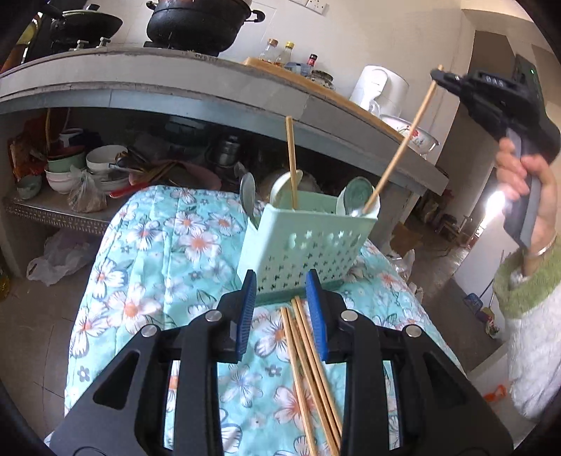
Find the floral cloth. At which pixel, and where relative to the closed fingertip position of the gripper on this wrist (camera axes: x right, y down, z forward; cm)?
[158, 253], offset (-17.5, 0.8, 13.7)

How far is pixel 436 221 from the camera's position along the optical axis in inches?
146.44

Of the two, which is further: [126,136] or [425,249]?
[425,249]

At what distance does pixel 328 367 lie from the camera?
218mm

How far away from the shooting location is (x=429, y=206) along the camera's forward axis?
12.549ft

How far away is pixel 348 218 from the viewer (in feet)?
0.880

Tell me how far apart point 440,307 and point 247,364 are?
1932mm

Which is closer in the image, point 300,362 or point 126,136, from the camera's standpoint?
point 300,362

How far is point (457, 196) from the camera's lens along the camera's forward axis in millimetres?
3413

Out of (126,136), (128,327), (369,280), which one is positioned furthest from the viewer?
(126,136)

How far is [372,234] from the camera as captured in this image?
0.693m

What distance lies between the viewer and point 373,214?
1.007ft

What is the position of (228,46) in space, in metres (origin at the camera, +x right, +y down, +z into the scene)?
(-0.156, -0.519, 0.461)

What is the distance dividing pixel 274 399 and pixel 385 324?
22.6 cm

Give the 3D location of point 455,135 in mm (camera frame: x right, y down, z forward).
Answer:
(3742, -1882, 3206)

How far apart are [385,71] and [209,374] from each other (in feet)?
3.181

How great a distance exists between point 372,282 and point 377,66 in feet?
2.715

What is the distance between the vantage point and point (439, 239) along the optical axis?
3298 mm
